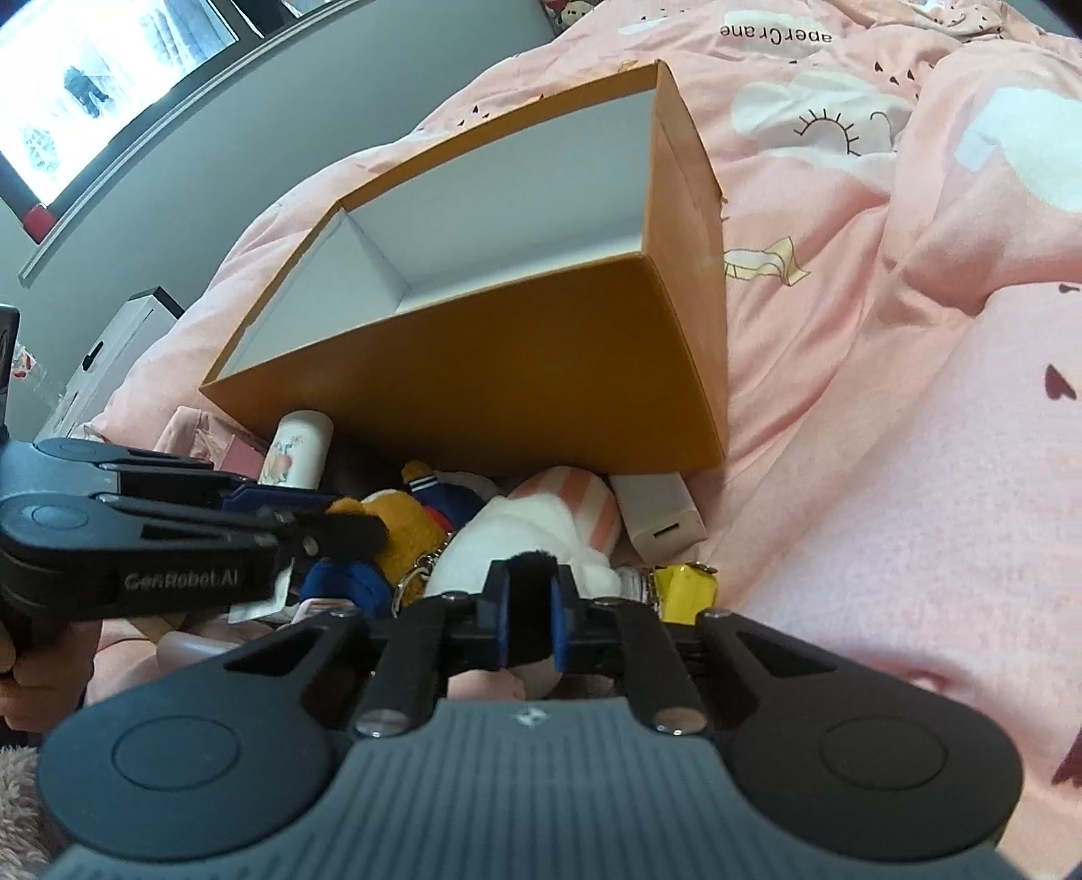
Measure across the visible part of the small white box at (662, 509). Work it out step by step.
Real size ≈ 3.3 cm
Opposite edges: (624, 524), (691, 498)
Size in pixels = √((691 − 624)² + (524 − 498)²) = 72 px
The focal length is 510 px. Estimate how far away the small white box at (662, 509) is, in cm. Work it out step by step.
Distance = focal length × real size ÷ size in pixels = 510 × 3.3 ÷ 72 = 23.4 cm
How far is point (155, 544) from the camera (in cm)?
9.8
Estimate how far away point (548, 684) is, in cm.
16.9
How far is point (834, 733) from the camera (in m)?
0.046
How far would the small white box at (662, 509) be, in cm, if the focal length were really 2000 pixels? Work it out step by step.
Distance = focal length × real size ÷ size in pixels = 2000 × 3.3 ÷ 72 = 91.7 cm
